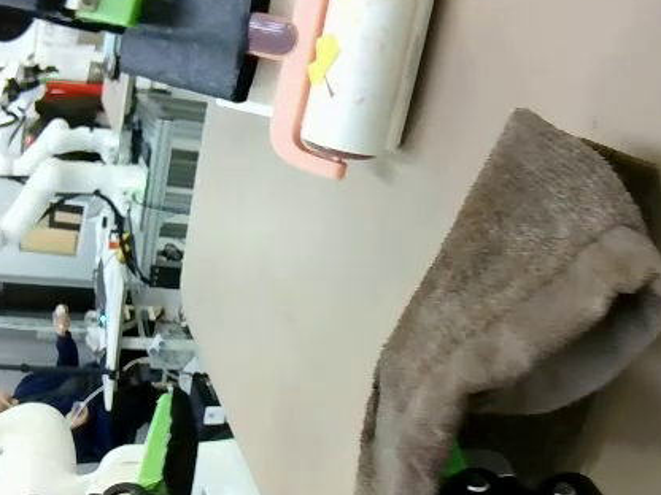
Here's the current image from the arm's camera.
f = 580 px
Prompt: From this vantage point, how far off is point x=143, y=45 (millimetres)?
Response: Around 333 millimetres.

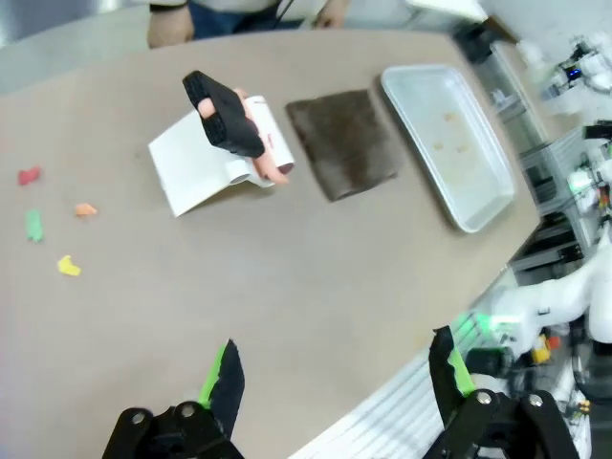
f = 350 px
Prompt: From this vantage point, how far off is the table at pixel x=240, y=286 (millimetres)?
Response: Around 414 millimetres.

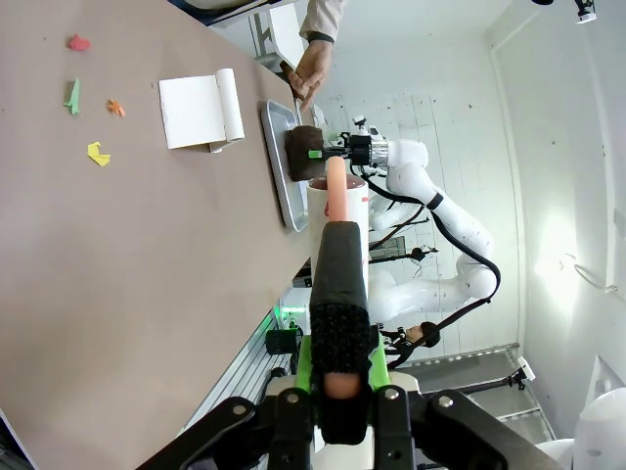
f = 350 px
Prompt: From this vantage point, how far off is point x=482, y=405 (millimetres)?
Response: Around 3184 millimetres.

